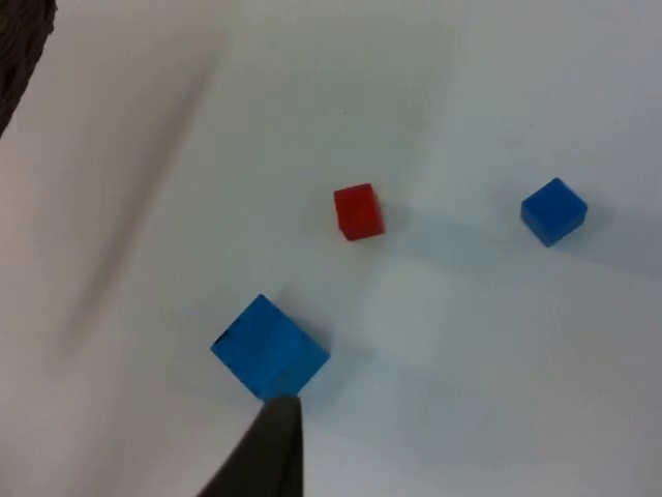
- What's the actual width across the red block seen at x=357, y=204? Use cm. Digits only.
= 3.0
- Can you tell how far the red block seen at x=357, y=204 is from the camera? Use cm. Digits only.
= 44.2
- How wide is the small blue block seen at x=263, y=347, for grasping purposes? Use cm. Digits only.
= 6.4
